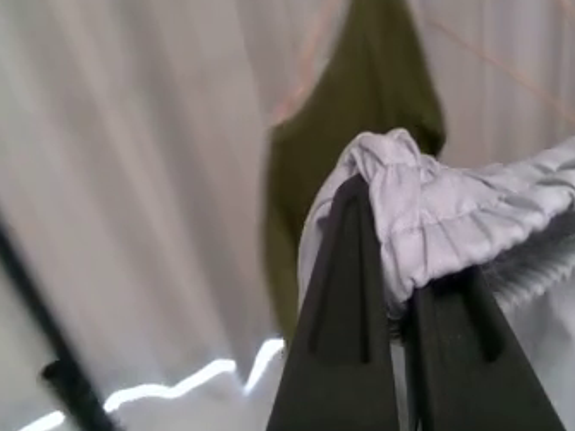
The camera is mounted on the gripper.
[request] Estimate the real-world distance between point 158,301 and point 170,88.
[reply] 501 mm
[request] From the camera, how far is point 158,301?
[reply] 1314 mm
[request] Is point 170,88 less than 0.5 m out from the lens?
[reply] No
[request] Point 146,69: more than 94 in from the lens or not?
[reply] No
